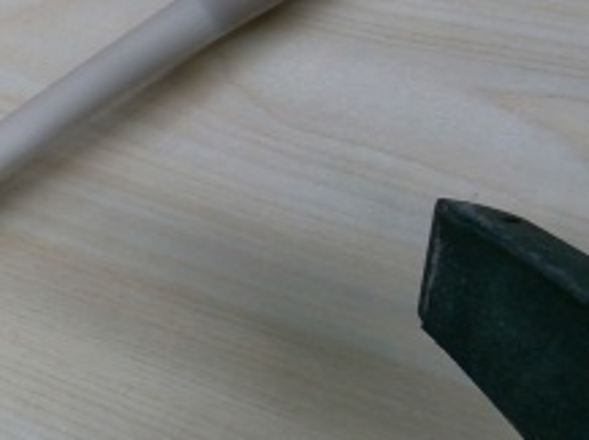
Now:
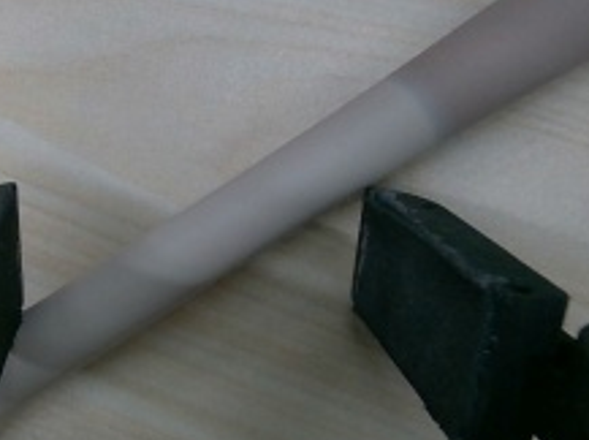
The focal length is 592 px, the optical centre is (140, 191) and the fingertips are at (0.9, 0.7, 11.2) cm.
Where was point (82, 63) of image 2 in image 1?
[16, 12]
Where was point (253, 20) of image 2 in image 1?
out of view
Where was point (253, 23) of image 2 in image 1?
out of view
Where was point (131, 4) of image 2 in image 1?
out of view
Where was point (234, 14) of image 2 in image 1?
out of view
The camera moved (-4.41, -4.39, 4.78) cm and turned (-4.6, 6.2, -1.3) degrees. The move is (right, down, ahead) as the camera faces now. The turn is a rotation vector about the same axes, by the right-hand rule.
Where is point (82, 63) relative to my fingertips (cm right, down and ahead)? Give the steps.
Match in image 1: (16, 12)
Lens distortion: small
Corrected for the turn = (16, 12) rotated by (4.6, -6.2, 1.3) degrees = (-52, -51)
Shift in x = -52 - 82 = -134 px
Pixels from centre = -52 - 140 = -192 px
Depth = (focal length * move right - pixels from centre * move ahead) / shift = (592 * (-4.41) - (-192) * 4.78) / (-134) = (-2610.72 - (-917.76)) / (-134) = -1692.96 / (-134) = 12.6 cm
Right of the camera = (x - centre x) * depth / focal length = (82 - 140) * 12.6 / 592 = -1.2 cm
Down from the camera = (y - centre y) * depth / focal length = (63 - 191) * 12.6 / 592 = -2.7 cm
Offset = (right, down, depth) - fingertips = (-1.2, -2.7, 12.6) - (0.9, 0.7, 11.2) = (-2.1, -3.4, 1.4) cm
Between the fingers? no
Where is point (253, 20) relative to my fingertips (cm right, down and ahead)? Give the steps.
Match in image 1: out of view, so can't triangulate
Depth by eye ≈ 12.1 cm
Right of the camera = (x - centre x) * depth / focal length = (253 - 140) * 12.1 / 592 = 2.3 cm
Down from the camera = (y - centre y) * depth / focal length = (20 - 191) * 12.1 / 592 = -3.5 cm
Offset = (right, down, depth) - fingertips = (2.3, -3.5, 12.1) - (0.9, 0.7, 11.2) = (1.4, -4.2, 0.9) cm
Between the fingers? no
